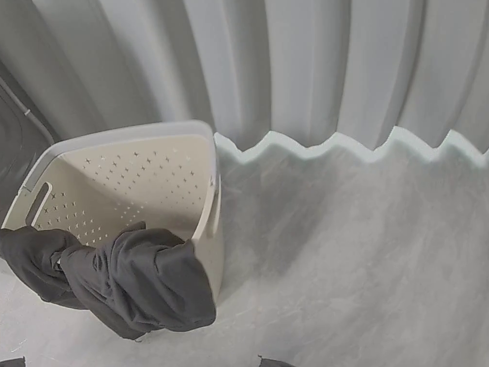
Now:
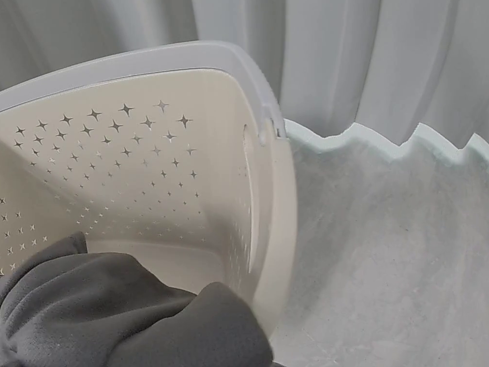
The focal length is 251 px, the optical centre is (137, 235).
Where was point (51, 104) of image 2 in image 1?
[109, 147]
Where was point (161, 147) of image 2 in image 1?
[175, 172]
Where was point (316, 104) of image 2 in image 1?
[297, 121]
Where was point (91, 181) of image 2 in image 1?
[132, 190]
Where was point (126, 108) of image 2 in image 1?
[154, 152]
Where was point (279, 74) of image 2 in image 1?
[268, 100]
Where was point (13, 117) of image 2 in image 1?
[83, 153]
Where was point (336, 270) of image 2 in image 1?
[304, 248]
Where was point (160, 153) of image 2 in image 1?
[175, 175]
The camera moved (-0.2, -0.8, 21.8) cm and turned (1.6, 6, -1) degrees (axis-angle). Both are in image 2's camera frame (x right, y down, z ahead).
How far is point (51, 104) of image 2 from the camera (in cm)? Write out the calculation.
In image 1: (109, 147)
Lens distortion: too large to triangulate
Depth by eye ≈ 27.5 cm
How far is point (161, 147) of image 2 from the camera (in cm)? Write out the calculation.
In image 1: (175, 172)
Lens distortion: small
Corrected for the turn = (175, 172) rotated by (-1.6, -6, 1) degrees = (149, 180)
Disparity in y = 180 − 147 = 33 px
Pixels from centre = 180 − 235 = -55 px
Depth = (focal length × move down − pixels from centre × move ahead) ÷ disparity = (251 × (-0.8) − (-55) × 21.8) ÷ 33 = (-200.8 − (-1199)) ÷ 33 = 998.2 ÷ 33 = 30.2 cm
